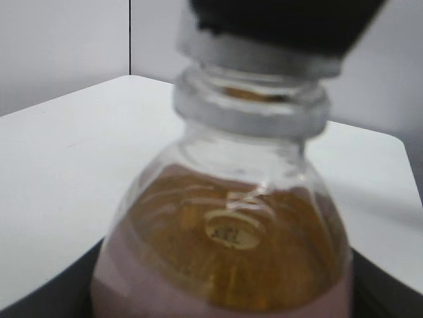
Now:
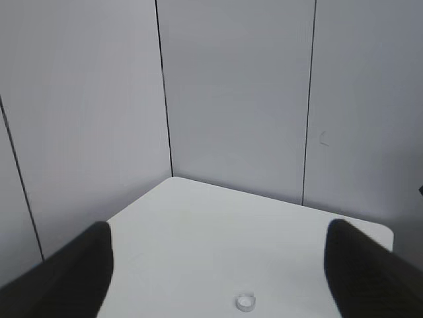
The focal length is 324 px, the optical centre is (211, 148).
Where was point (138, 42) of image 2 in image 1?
out of view
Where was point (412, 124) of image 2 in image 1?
out of view
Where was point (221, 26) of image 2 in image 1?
out of view
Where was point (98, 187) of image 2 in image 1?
[14, 51]
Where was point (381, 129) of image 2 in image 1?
out of view
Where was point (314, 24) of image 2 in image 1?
out of view
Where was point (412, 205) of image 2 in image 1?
out of view
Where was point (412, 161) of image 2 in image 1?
out of view
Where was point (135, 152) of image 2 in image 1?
[72, 15]
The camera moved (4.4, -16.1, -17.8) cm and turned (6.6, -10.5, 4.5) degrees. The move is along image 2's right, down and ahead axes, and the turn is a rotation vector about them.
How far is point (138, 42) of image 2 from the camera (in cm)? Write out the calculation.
Match in image 1: out of view, so can't triangulate
Depth: about 78.3 cm
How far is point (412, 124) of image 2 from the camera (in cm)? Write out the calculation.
Match in image 1: out of view, so can't triangulate
Depth: about 60.9 cm
